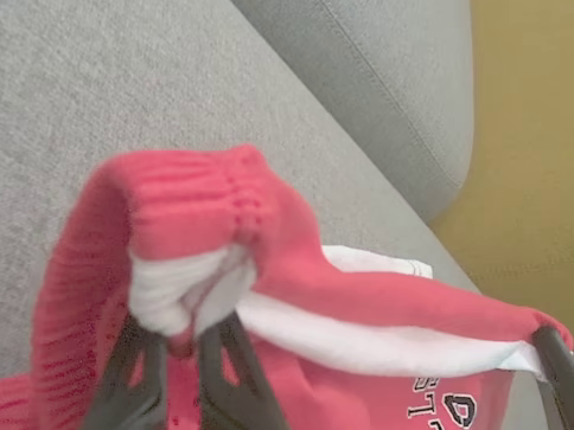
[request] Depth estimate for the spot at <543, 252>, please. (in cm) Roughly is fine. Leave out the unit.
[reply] 71
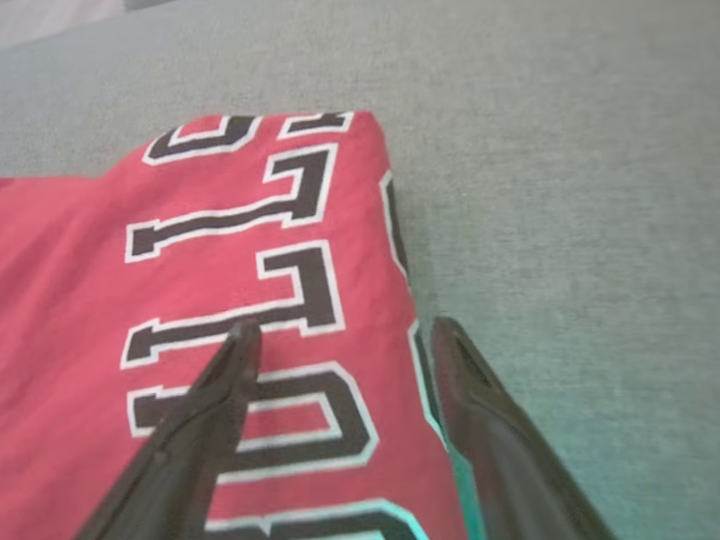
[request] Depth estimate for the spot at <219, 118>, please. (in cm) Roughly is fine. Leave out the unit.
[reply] 13
